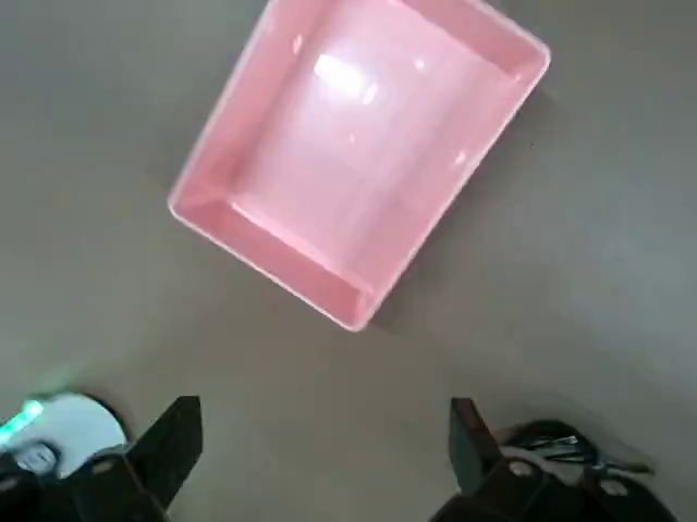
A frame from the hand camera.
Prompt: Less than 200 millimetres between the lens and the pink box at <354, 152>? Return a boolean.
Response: false

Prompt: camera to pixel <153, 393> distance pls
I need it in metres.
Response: Roughly 0.620 metres from the viewpoint.

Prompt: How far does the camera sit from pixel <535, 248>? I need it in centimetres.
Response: 49.7 centimetres.

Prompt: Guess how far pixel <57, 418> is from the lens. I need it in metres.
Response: I'd estimate 0.587 metres.

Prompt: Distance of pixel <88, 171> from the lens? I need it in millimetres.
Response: 544 millimetres or so.

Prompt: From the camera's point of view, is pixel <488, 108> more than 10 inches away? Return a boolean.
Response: true

